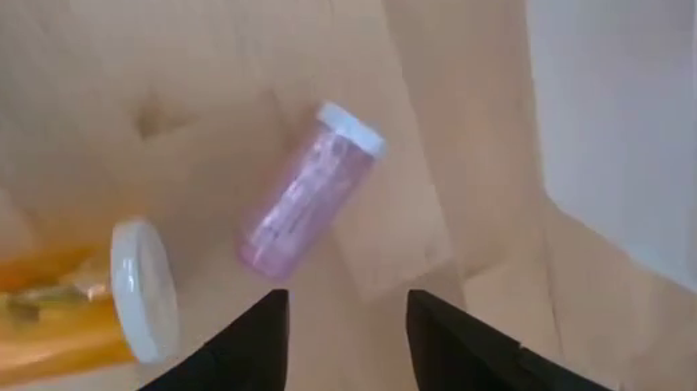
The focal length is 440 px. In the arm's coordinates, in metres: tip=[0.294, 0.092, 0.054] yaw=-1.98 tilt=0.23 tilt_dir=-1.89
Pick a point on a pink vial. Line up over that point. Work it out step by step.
Pink vial: at (306, 193)
Spot straight below the gripper: (306, 225)
Error right in the picture: about -0.003 m
Error up in the picture: about 0.017 m
Picture right, in the arm's axes = (cos(yaw), sin(yaw)) = (cos(-1.98), sin(-1.98)) = (-0.398, -0.917)
Picture up, in the arm's axes = (-sin(yaw), cos(yaw)) = (0.917, -0.398)
Move = error right * picture right + error up * picture up = -0.003 * (-0.398, -0.917) + 0.017 * (0.917, -0.398) = (0.017, -0.004) m
Target = tip + move = (0.294, 0.092) + (0.017, -0.004) = (0.311, 0.088) m
Distance to move = sqrt(0.017^2 + (-0.004)^2) = 0.017 m
Lined up before the move (within 0.02 m)? 0.017 < 0.02, so yes
